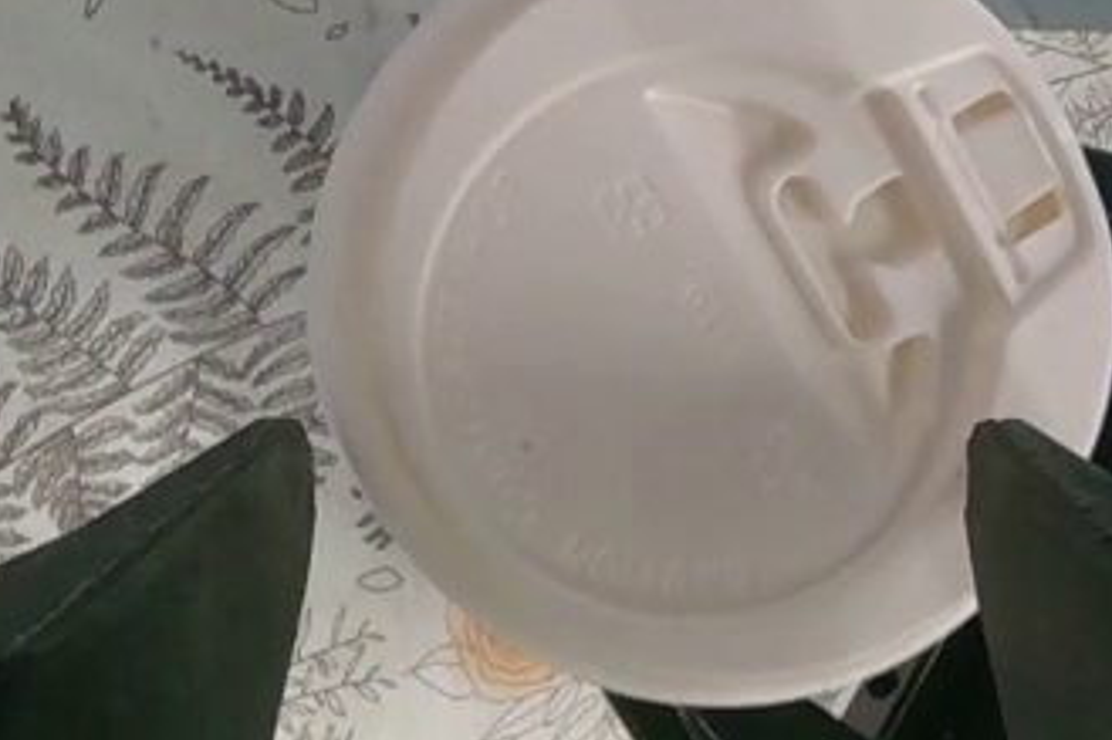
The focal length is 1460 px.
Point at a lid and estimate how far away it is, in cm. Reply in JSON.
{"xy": [714, 261], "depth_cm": 15.0}
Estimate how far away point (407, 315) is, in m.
0.142
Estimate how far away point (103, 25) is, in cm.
23.3
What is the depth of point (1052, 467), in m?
0.126
